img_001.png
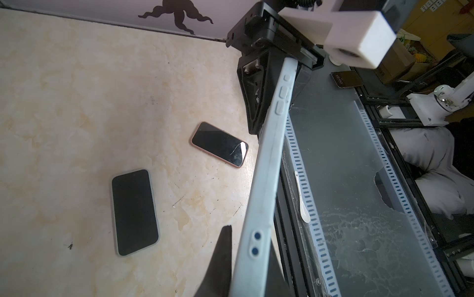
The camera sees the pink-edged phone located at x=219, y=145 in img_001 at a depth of 451 millimeters.
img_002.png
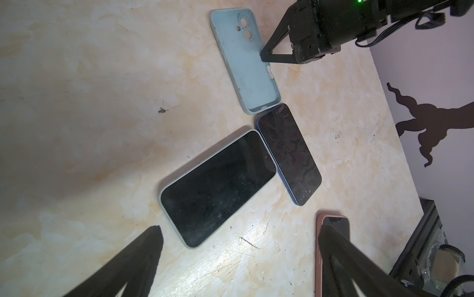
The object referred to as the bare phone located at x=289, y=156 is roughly 148 millimeters long.
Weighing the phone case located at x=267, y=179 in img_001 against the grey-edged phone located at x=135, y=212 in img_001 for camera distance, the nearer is the phone case.
